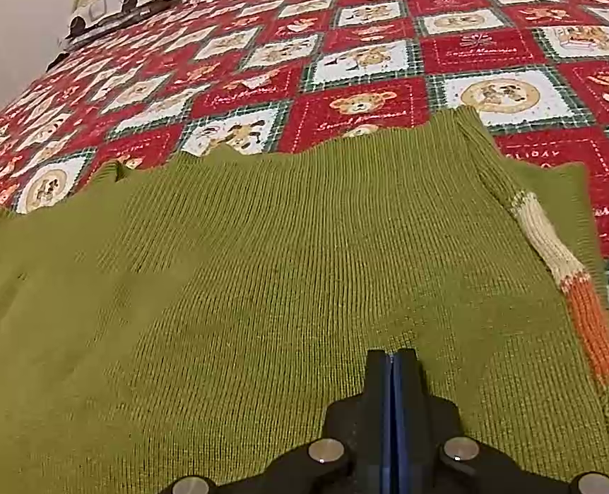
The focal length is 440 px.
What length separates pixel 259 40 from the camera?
0.477m

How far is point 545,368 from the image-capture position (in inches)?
3.85

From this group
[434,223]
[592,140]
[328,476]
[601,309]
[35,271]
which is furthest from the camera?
[35,271]

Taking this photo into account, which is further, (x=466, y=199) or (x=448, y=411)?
(x=466, y=199)

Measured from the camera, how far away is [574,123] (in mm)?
196

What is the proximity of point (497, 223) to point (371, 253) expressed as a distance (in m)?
0.046

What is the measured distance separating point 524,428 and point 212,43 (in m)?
0.576

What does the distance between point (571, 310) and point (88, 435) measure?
15.9 centimetres

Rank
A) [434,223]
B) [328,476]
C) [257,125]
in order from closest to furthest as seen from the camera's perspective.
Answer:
[328,476] < [434,223] < [257,125]

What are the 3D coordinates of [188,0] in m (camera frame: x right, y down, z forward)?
(-0.378, -0.726, 1.120)

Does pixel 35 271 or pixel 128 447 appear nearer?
pixel 128 447

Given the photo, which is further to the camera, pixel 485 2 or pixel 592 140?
pixel 485 2

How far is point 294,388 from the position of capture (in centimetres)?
12.1

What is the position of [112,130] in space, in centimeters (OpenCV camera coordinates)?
(-18.2, -10.6, 36.8)

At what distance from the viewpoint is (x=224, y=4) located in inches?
33.04

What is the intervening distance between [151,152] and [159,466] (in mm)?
258

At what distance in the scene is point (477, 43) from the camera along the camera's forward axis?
295 millimetres

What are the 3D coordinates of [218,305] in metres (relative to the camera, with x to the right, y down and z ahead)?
(-0.031, 0.020, 0.153)

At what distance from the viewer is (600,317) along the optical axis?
10.2 cm

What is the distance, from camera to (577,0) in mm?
370

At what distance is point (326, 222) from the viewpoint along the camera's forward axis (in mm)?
169

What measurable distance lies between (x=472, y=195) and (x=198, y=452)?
13.2cm

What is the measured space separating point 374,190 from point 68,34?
5.359 ft
